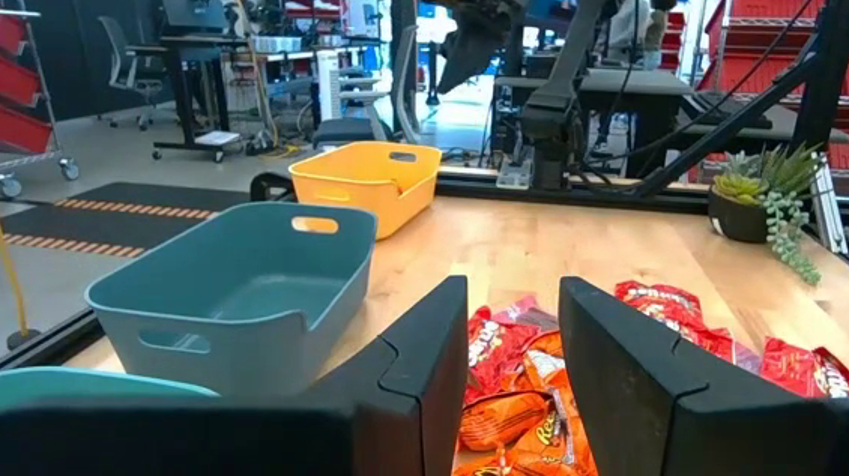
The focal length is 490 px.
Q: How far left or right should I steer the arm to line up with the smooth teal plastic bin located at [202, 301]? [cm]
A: left: 24.4 centimetres
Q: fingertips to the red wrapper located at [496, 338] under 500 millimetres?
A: yes
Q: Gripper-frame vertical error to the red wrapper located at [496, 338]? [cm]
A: down: 17.2 centimetres
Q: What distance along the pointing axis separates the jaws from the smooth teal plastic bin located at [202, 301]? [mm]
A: approx. 259 millimetres
